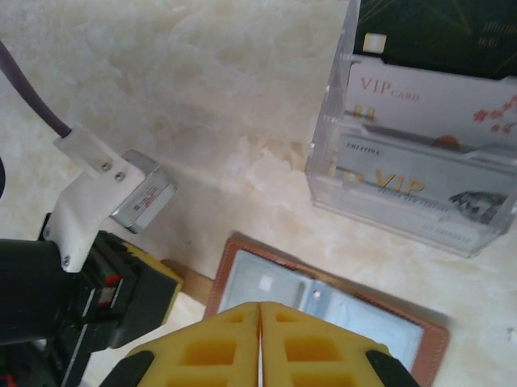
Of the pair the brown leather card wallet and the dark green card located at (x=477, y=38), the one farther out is the brown leather card wallet.
